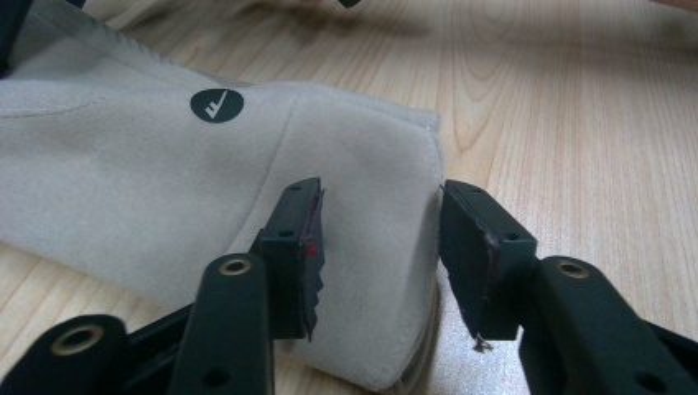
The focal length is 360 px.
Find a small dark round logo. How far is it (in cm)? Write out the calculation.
Position in the image: (216, 104)
Opposite edges: (191, 106), (242, 106)
Apparent size = 242 − 191 = 51 px
Real size ≈ 1.7 cm
Depth = focal length × real size / apparent size = 360 × 1.7 / 51 = 12.0 cm
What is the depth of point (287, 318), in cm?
7.1
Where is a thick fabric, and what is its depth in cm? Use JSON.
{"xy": [142, 186], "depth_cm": 10.9}
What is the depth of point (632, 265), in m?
0.117
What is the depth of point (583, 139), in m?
0.147
